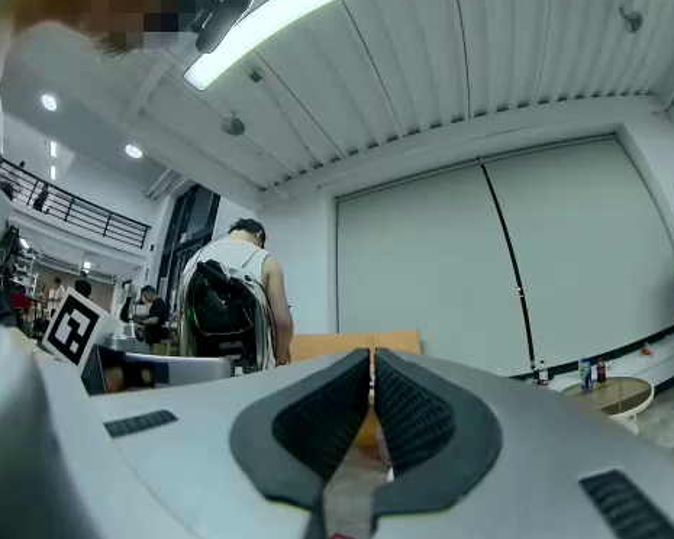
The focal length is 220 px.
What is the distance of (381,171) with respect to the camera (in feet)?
7.342

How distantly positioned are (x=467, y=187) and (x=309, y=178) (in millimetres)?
1878

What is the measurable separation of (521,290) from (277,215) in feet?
9.638

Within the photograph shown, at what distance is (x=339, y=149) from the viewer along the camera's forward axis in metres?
2.289

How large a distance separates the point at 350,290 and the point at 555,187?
93.17 inches

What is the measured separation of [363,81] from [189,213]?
580.6 cm

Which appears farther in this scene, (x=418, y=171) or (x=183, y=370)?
(x=418, y=171)

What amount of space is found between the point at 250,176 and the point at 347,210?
4.626 feet

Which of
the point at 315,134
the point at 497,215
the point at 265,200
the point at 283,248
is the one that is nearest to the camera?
the point at 497,215

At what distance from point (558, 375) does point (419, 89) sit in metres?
2.790

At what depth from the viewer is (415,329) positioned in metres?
1.723

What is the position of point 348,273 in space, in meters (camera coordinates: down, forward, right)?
(0.042, 2.388, 0.124)

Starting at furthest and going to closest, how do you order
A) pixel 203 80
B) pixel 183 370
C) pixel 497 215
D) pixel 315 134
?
1. pixel 315 134
2. pixel 497 215
3. pixel 203 80
4. pixel 183 370

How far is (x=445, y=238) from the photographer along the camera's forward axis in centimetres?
191.0

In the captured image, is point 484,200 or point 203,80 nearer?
point 203,80

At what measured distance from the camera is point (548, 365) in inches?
48.63

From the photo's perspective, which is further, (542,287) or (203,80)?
(542,287)

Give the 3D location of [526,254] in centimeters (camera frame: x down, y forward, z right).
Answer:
(-9.1, 148.5, 164.4)

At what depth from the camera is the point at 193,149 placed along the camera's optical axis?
2149mm

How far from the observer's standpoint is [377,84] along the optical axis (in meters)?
1.457

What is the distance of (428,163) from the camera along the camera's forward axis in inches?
79.73

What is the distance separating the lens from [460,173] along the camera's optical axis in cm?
193.5

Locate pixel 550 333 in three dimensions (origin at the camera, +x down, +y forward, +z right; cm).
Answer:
(59.4, 127.7, 169.5)
